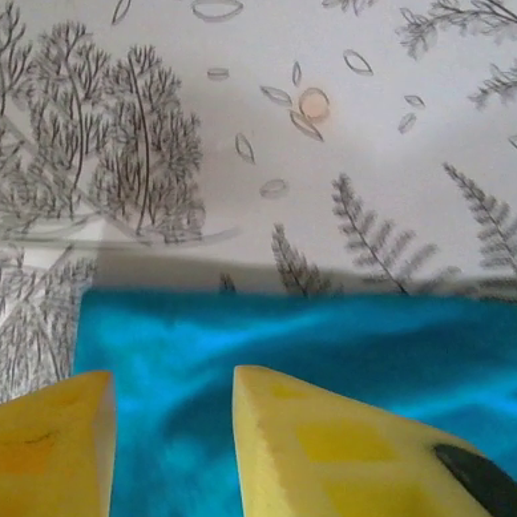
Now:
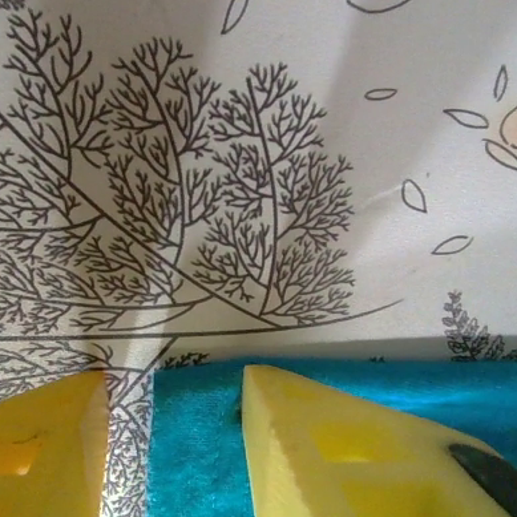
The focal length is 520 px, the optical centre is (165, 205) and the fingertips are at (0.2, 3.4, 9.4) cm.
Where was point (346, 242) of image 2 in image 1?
[198, 177]
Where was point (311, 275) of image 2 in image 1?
[174, 201]
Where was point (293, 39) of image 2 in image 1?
[158, 31]
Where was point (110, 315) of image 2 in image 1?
[25, 221]
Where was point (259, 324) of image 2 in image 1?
[136, 237]
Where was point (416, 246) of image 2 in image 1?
[247, 185]
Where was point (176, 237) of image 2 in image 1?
[76, 162]
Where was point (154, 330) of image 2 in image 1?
[57, 236]
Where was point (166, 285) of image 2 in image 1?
[68, 199]
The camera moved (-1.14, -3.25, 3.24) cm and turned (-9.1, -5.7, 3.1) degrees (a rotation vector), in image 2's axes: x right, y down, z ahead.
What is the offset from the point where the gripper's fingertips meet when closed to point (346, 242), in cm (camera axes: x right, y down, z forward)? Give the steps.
In image 1: (198, 177)
Lens distortion: small
Corrected for the turn = (198, 177) rotated by (9.1, 5.7, -3.1) degrees = (248, 89)
Disparity in y = 89 − 242 = -153 px
Pixels from centre = 89 − 205 = -116 px
Depth = (focal length × move down − pixels from centre × move ahead) / disparity = (520 × (-3.25) − (-116) × 3.24) / (-153) = (-1690 − (-375.84)) / (-153) = -1314.16 / (-153) = 8.6 cm
Right of the camera = (x − centre x) × depth / focal length = (346 − 165) × 8.6 / 520 = 3.0 cm
Down from the camera = (y − centre y) × depth / focal length = (242 − 205) × 8.6 / 520 = 0.6 cm
Offset = (right, down, depth) − fingertips = (3.0, 0.6, 8.6) − (0.2, 3.4, 9.4) = (2.8, -2.8, -0.8) cm
Is that point where the fingertips would close? no
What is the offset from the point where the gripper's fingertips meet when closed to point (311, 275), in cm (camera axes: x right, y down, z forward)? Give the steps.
In image 1: (174, 201)
Lens distortion: small
Corrected for the turn = (174, 201) rotated by (9.1, 5.7, -3.1) degrees = (224, 115)
Disparity in y = 115 − 275 = -160 px
Pixels from centre = 115 − 205 = -90 px
Depth = (focal length × move down − pixels from centre × move ahead) / disparity = (520 × (-3.25) − (-90) × 3.24) / (-160) = (-1690 − (-291.6)) / (-160) = -1398.4 / (-160) = 8.7 cm
Right of the camera = (x − centre x) × depth / focal length = (311 − 165) × 8.7 / 520 = 2.4 cm
Down from the camera = (y − centre y) × depth / focal length = (275 − 205) × 8.7 / 520 = 1.2 cm
Offset = (right, down, depth) − fingertips = (2.4, 1.2, 8.7) − (0.2, 3.4, 9.4) = (2.2, -2.2, -0.7) cm
Is that point where the fingertips would close? no
